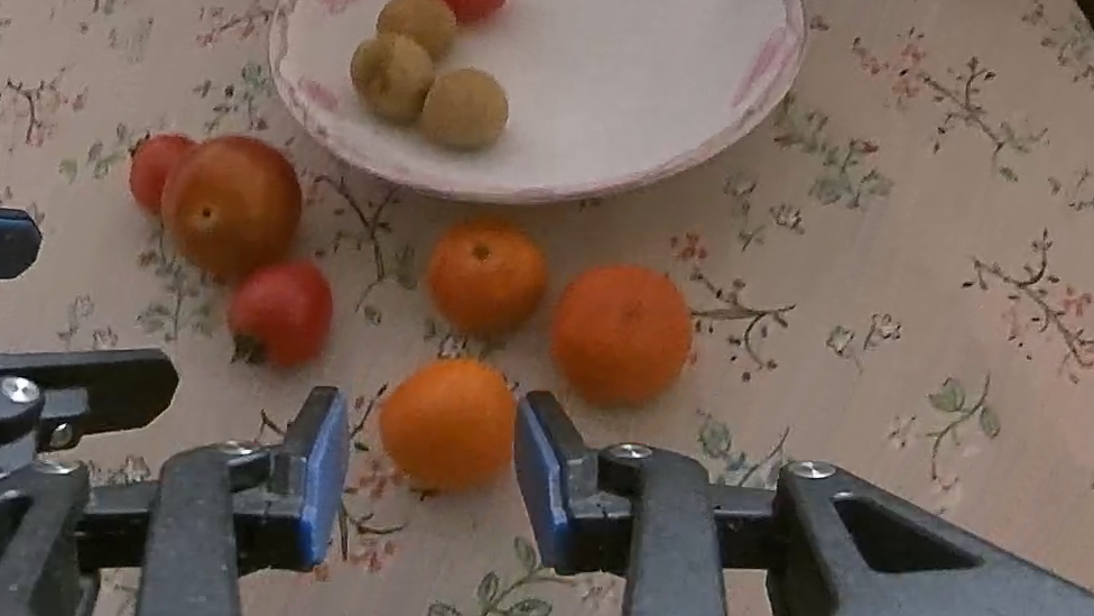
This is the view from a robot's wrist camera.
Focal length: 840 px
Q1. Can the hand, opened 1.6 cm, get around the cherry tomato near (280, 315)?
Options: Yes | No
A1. No

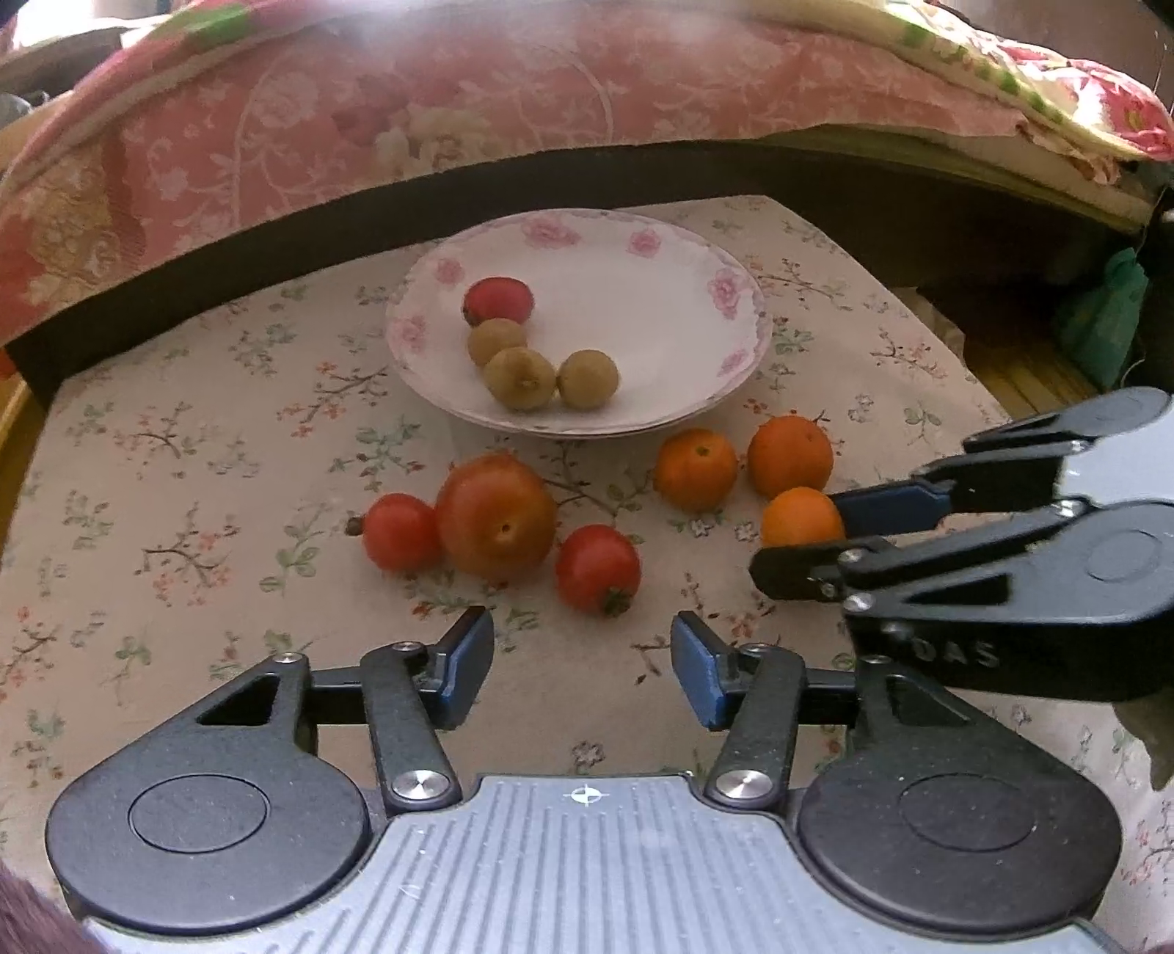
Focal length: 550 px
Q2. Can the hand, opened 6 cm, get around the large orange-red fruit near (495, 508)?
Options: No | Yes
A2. Yes

